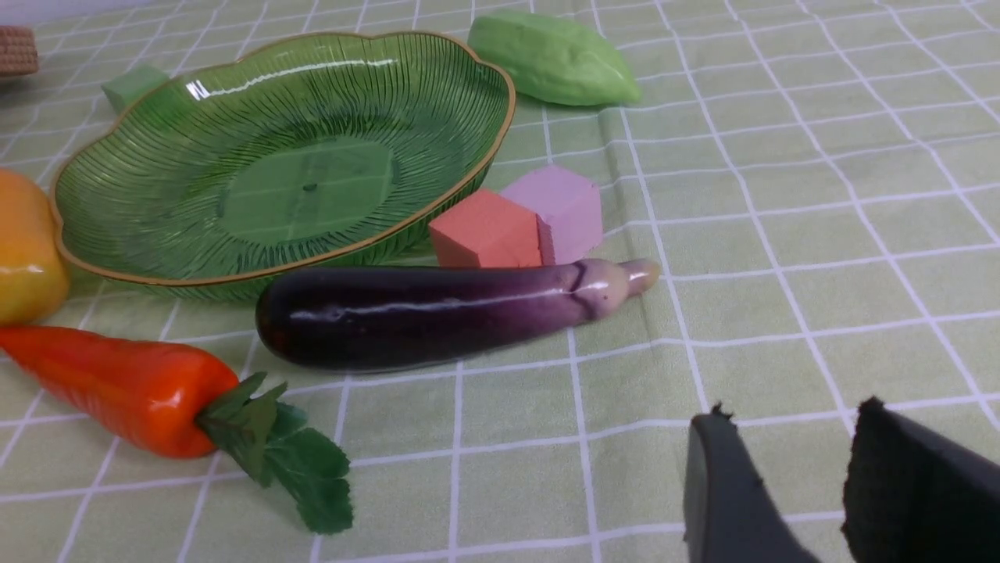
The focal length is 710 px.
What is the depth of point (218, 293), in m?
0.316
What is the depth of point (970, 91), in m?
0.395
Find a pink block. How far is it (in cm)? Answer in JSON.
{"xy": [558, 207], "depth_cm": 31.6}
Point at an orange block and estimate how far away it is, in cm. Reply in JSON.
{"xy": [484, 231], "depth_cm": 30.7}
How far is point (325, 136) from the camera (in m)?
0.458
